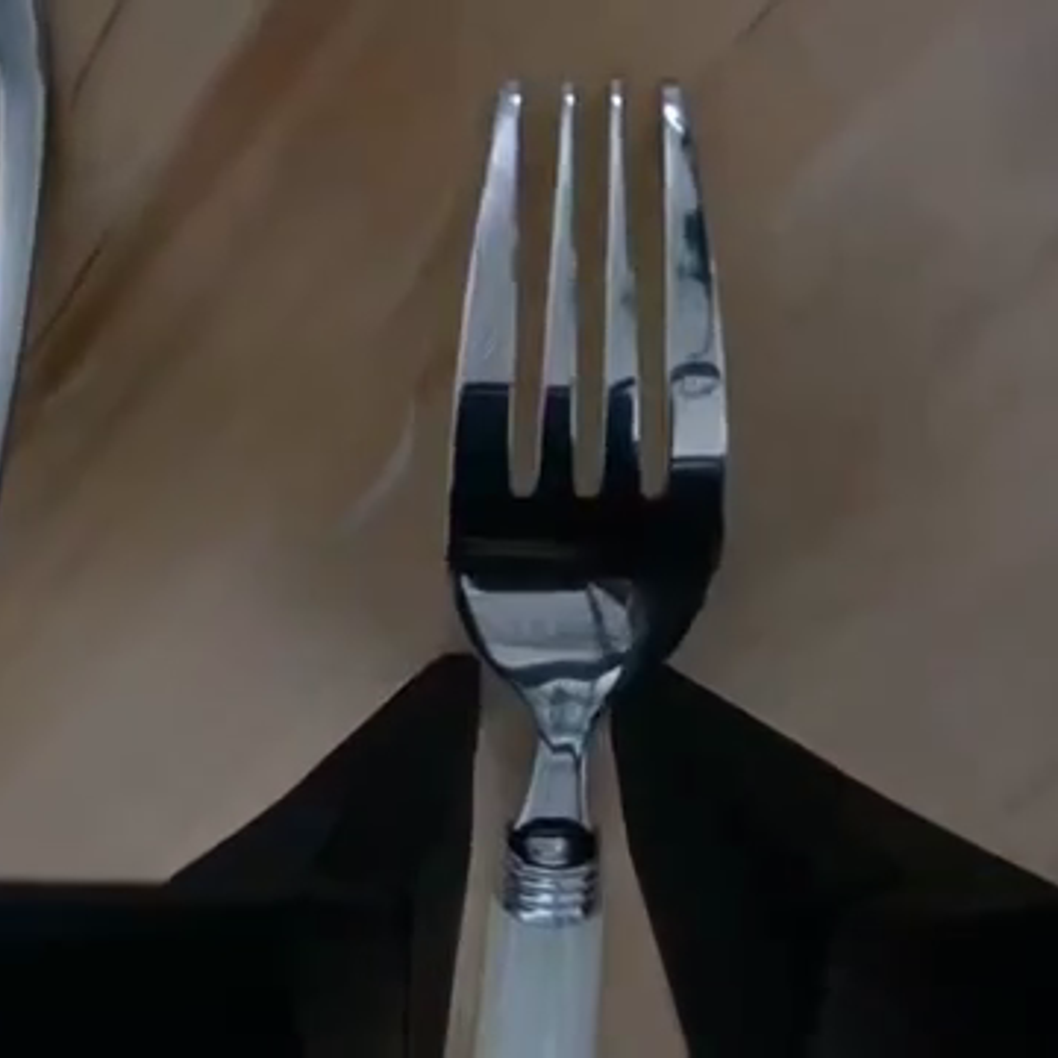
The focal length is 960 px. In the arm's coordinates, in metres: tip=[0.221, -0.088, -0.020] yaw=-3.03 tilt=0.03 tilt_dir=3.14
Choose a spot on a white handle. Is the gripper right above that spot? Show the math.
White handle: at (542, 956)
Spot straight below the gripper: (555, 704)
Gap right in the picture ≈ -0.003 m
Gap up in the picture ≈ -0.021 m
Picture right, in the arm's axes = (cos(yaw), sin(yaw)) = (cos(-3.03), sin(-3.03)) = (-0.994, -0.111)
Picture up, in the arm's axes = (-sin(yaw), cos(yaw)) = (0.111, -0.994)
Move = gap right × picture right + gap up × picture up = -0.003 × (-0.994, -0.111) + (-0.021) × (0.111, -0.994) = (0.001, 0.021) m
Target = tip + move = (0.221, -0.088) + (0.001, 0.021) = (0.222, -0.067) m
Distance to move = √(0.001² + 0.021²) = 0.021 m
Lined up (within 0.02 m)? 0.021 ≥ 0.02, so no
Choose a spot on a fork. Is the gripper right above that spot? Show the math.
Fork: at (583, 571)
Spot straight below the gripper: (555, 704)
Gap right in the picture ≈ -0.001 m
Gap up in the picture ≈ 0.022 m
Picture right, in the arm's axes = (cos(yaw), sin(yaw)) = (cos(-3.03), sin(-3.03)) = (-0.994, -0.111)
Picture up, in the arm's axes = (-sin(yaw), cos(yaw)) = (0.111, -0.994)
Move = gap right × picture right + gap up × picture up = -0.001 × (-0.994, -0.111) + 0.022 × (0.111, -0.994) = (0.003, -0.022) m
Target = tip + move = (0.221, -0.088) + (0.003, -0.022) = (0.224, -0.110) m
Distance to move = √(0.003² + (-0.022)²) = 0.022 m
Lined up (within 0.02 m)? 0.022 ≥ 0.02, so no
